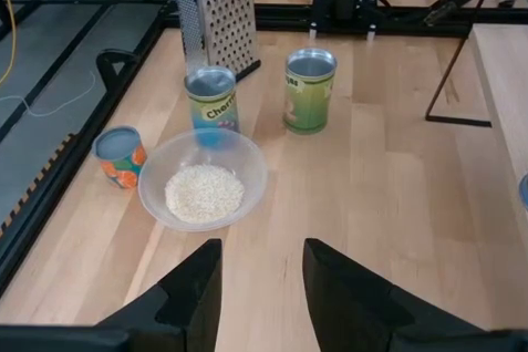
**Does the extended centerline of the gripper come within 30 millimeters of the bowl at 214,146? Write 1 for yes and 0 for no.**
0

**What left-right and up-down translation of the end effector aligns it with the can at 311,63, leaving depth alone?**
right by 101 millimeters, up by 51 millimeters

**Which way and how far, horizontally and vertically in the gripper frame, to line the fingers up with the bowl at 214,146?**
left by 31 millimeters, down by 55 millimeters

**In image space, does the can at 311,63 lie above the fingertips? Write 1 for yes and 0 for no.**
1

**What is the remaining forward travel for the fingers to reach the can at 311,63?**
415 millimeters

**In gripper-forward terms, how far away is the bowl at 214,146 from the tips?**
379 millimeters

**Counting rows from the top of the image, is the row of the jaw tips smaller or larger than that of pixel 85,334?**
smaller

